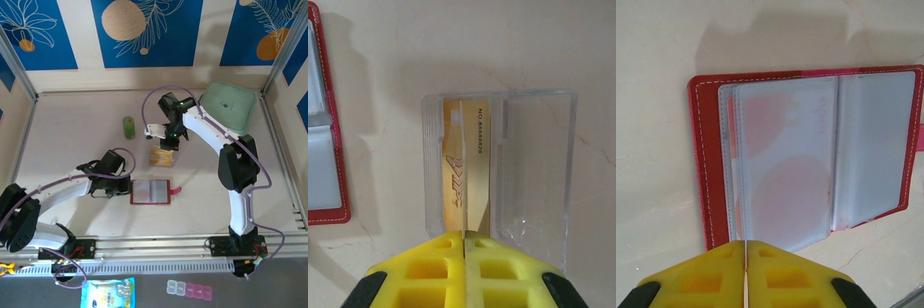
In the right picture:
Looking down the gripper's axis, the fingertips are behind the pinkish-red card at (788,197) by 4.2 cm.
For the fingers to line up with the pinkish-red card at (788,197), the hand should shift 2.2 cm to the right.
